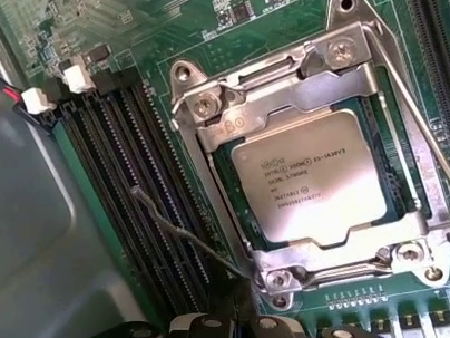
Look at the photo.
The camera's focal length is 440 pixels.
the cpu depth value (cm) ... 14.3
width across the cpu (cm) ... 4.3
